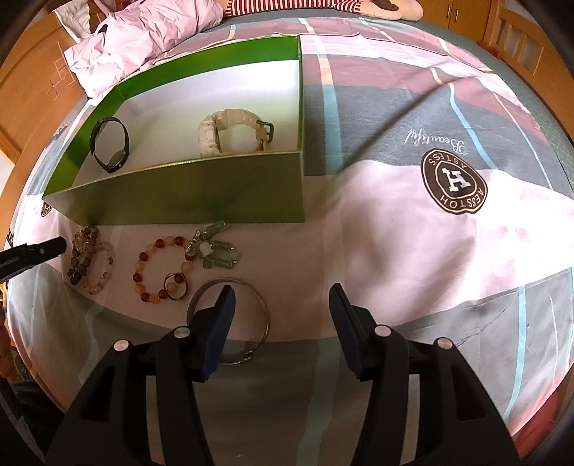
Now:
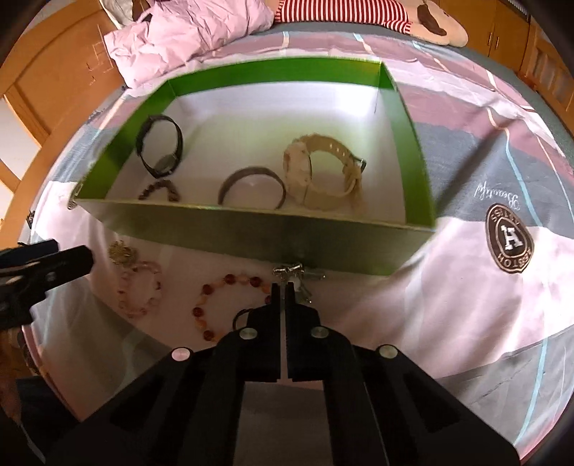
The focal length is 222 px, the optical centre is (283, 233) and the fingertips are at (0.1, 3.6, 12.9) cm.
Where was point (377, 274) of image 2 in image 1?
[291, 221]
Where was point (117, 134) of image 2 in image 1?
[74, 138]
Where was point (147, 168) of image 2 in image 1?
[101, 164]
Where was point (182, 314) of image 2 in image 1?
[126, 282]
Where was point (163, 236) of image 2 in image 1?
[113, 218]
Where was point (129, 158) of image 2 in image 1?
[86, 159]
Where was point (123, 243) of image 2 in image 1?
[84, 232]
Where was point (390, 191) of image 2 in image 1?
[288, 142]
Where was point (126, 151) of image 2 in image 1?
[84, 153]
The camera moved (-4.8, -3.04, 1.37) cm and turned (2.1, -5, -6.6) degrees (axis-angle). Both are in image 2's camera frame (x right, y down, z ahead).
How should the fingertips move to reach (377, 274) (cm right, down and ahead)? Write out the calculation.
Same point in image 1: (291, 221)
Lens distortion: too large to triangulate
Estimated depth ~ 14.4 cm
Right of the camera ~ 6.6 cm
Down from the camera ~ 2.8 cm
From the fingertips = (right, down, depth) - fingertips = (6.6, 2.8, 14.4) - (0.1, 3.6, 12.9) = (6.5, -0.8, 1.5) cm
Would closing now pinch that exact spot? no
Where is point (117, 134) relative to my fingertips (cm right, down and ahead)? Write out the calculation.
Same point in image 1: (74, 138)
Lens distortion: too large to triangulate
Estimated depth ~ 17.1 cm
Right of the camera ~ -17.9 cm
Down from the camera ~ -10.7 cm
From the fingertips = (right, down, depth) - fingertips = (-17.9, -10.7, 17.1) - (0.1, 3.6, 12.9) = (-18.0, -14.3, 4.2) cm
Would closing now pinch that exact spot? no
